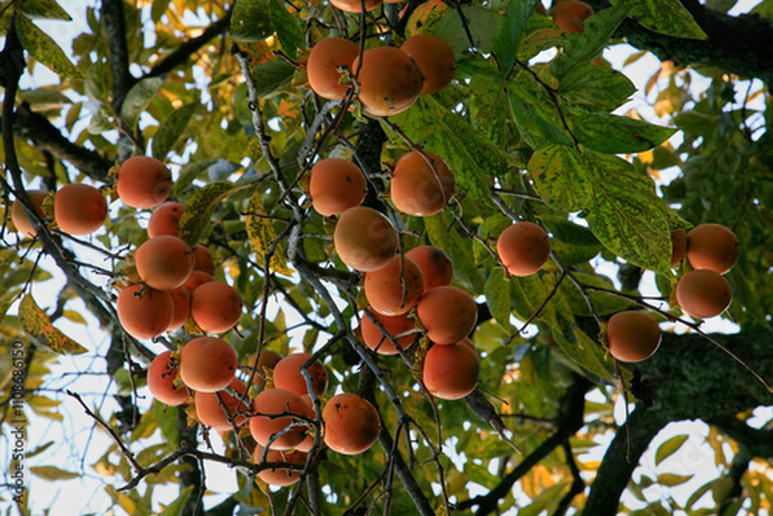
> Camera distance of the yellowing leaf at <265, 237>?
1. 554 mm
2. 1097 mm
2
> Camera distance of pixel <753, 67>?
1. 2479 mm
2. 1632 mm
2
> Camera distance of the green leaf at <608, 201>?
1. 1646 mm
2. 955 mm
2
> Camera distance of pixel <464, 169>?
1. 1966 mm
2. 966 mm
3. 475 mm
2
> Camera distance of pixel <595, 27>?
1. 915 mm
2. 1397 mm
1
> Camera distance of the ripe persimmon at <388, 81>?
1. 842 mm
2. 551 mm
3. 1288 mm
1
